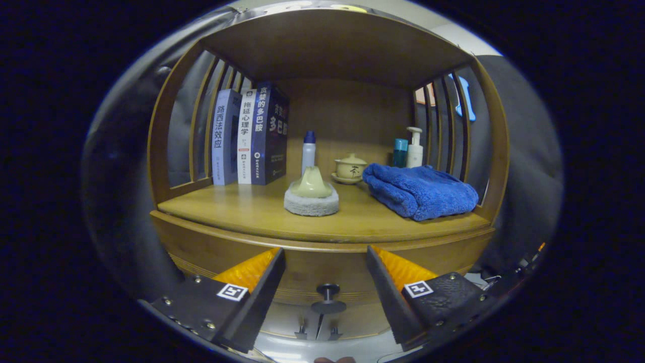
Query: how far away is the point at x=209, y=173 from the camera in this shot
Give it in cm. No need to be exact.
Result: Close to 30 cm.
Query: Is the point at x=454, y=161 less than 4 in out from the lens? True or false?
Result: false
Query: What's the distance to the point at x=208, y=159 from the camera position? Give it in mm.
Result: Its depth is about 281 mm.
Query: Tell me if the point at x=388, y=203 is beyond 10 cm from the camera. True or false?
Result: true
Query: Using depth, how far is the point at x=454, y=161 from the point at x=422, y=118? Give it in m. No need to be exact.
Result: Best guess: 0.23 m.
